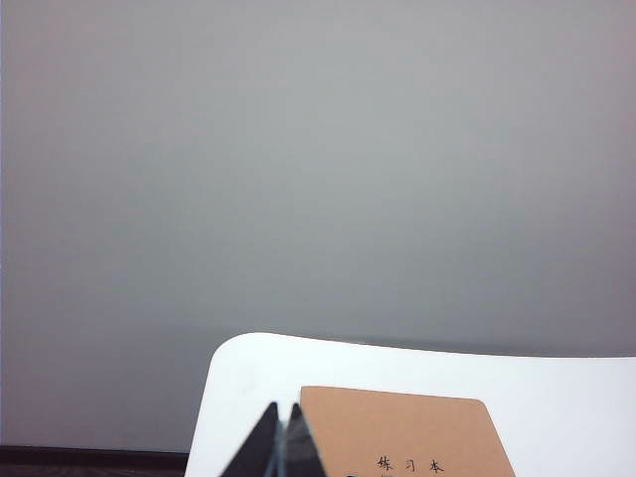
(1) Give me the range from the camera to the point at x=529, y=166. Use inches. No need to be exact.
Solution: The camera is 30 inches from the point at x=529, y=166.
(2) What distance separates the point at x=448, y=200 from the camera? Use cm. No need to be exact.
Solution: 79 centimeters or so.
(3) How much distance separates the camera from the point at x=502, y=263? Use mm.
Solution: About 857 millimeters from the camera.
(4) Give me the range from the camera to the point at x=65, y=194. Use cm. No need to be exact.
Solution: Roughly 75 centimeters from the viewpoint.
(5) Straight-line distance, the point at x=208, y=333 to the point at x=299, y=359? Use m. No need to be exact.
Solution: 0.48 meters
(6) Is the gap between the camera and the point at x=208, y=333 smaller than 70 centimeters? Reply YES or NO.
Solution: NO
